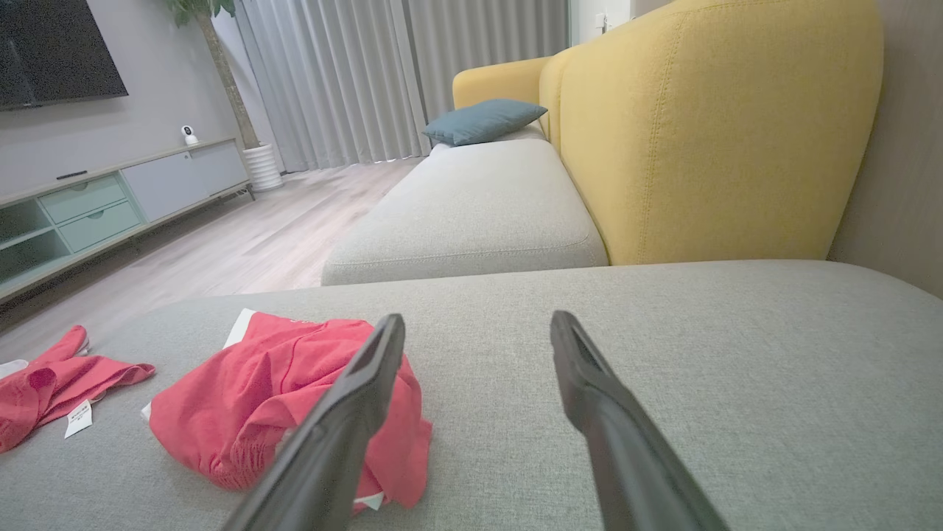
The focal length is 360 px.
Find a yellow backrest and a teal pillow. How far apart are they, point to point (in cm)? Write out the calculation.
Yellow backrest: pixel (715, 104), depth ≈ 44.6 cm
Teal pillow: pixel (492, 119), depth ≈ 162.5 cm
Gap across the image ≈ 59.4 cm
Depth gap = 162.5 − 44.6 = 117.9 cm
Straight-line distance = √(gap across the image² + depth gap²) = √(59.4² + 117.9²) = 132.0 cm
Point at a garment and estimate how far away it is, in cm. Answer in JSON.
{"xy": [86, 378], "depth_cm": 38.3}
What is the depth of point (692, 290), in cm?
38.8
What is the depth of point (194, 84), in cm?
279.3
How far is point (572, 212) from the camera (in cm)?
73.2
